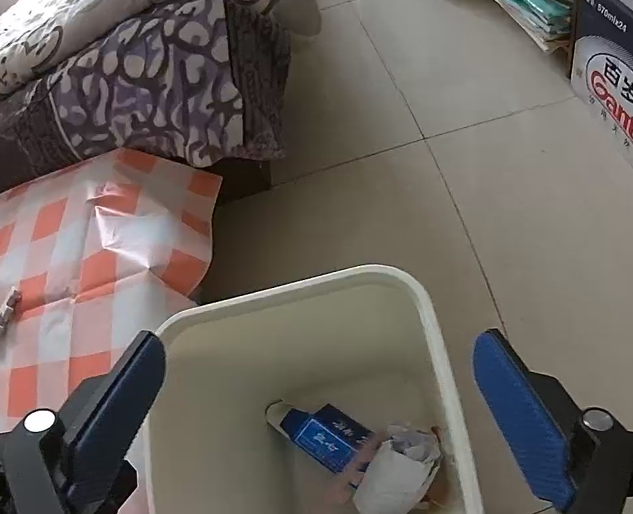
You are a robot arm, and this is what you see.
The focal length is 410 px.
Estimate depth: the point at x=619, y=415.
=> 15.2 inches
Estimate depth: the point at x=407, y=370.
=> 18.1 inches
Estimate depth: the point at x=447, y=171.
=> 24.6 inches
Estimate depth: the point at x=189, y=25.
=> 17.2 inches
Estimate depth: the point at x=564, y=83.
=> 25.1 inches
